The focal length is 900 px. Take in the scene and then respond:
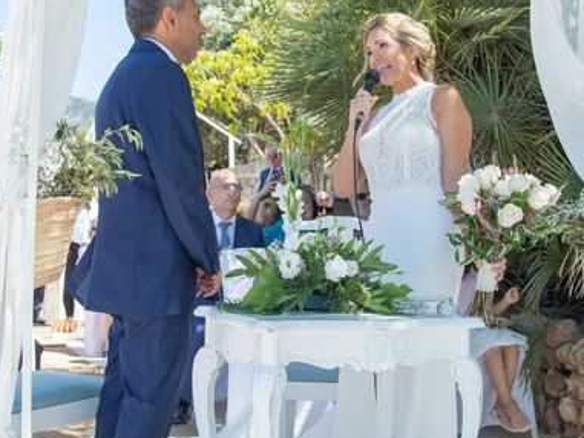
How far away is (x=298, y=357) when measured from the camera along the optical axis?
9.48ft

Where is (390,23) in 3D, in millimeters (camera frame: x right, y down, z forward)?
(424, -844, 3885)

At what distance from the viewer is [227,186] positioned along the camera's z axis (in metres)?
6.37

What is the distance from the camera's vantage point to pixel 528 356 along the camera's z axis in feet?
18.9

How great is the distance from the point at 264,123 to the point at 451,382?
79.5 ft

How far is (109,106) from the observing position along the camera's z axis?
3378 millimetres

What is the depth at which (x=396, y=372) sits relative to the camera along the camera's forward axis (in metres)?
3.89

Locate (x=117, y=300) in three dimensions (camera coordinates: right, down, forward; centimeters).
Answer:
(-62, 29, 321)

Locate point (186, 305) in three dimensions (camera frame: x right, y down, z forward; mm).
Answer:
(-388, 317, 3295)

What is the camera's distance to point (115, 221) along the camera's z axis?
10.8 feet

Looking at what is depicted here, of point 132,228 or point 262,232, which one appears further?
point 262,232

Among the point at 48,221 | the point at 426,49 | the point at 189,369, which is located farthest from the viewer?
the point at 189,369

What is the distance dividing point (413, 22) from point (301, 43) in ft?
11.1

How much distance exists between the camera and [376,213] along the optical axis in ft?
13.2

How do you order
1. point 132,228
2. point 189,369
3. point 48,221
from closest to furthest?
point 48,221 < point 132,228 < point 189,369

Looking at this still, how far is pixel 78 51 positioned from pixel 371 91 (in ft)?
4.18

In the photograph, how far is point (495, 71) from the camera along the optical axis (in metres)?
6.63

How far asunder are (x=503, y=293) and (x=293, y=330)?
4.01 meters

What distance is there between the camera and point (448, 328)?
3093mm

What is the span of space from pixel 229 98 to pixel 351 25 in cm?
1321

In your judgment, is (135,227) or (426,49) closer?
(135,227)

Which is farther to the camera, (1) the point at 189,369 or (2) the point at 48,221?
(1) the point at 189,369

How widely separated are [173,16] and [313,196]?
3064mm
